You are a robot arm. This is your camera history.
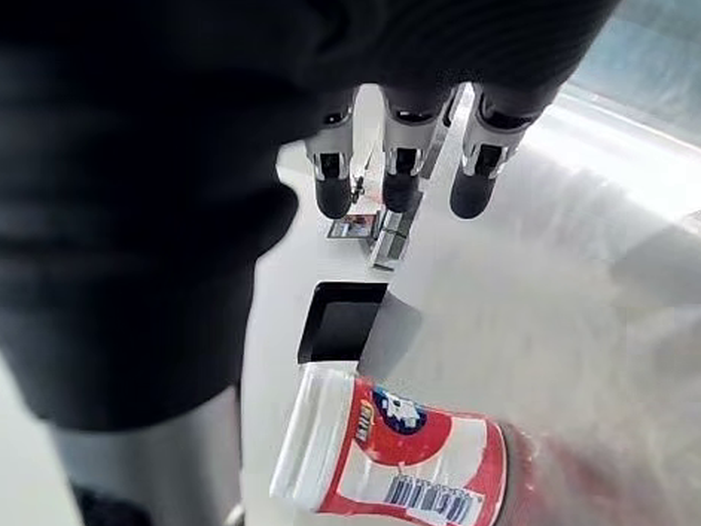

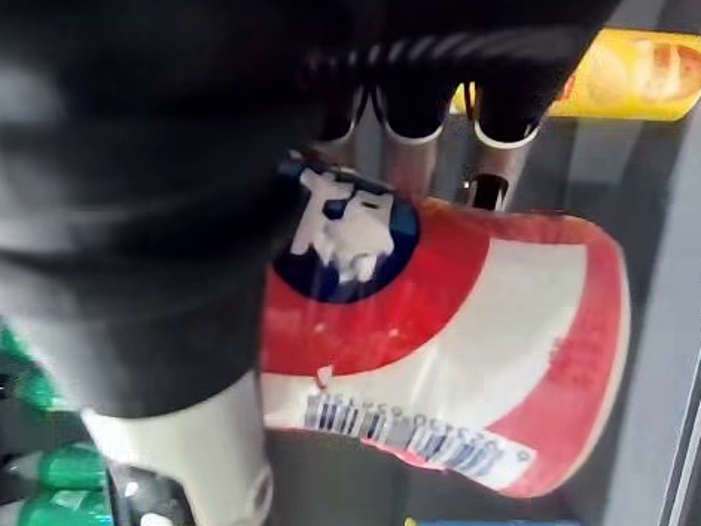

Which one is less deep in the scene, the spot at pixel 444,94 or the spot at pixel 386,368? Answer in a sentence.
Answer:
In the comparison between the spot at pixel 444,94 and the spot at pixel 386,368, the closer to the camera is the spot at pixel 386,368.
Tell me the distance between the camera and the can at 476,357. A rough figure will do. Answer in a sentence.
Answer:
The depth of the can at 476,357 is 9 cm.
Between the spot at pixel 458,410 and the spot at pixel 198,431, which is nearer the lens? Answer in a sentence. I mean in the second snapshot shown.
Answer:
Out of the spot at pixel 198,431 and the spot at pixel 458,410, closest to the camera is the spot at pixel 198,431.
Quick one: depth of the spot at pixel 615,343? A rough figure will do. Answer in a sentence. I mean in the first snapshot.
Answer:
The spot at pixel 615,343 sits 20 cm from the camera.
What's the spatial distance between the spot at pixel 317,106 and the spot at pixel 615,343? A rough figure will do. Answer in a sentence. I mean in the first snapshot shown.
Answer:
Taking depth into account, the spot at pixel 317,106 and the spot at pixel 615,343 are 19 cm apart.
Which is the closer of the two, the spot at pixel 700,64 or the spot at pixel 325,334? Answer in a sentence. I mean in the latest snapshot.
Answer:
Depth-wise, of the spot at pixel 700,64 and the spot at pixel 325,334, the nearer is the spot at pixel 325,334.
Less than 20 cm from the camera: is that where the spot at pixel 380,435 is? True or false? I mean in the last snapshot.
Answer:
true
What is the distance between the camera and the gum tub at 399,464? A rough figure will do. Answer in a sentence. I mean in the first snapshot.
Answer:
The distance between the lens and the gum tub at 399,464 is 20 cm.
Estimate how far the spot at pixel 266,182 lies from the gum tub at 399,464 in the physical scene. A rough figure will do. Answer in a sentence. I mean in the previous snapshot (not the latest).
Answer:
From the gum tub at 399,464 to the spot at pixel 266,182 it is 18 cm.
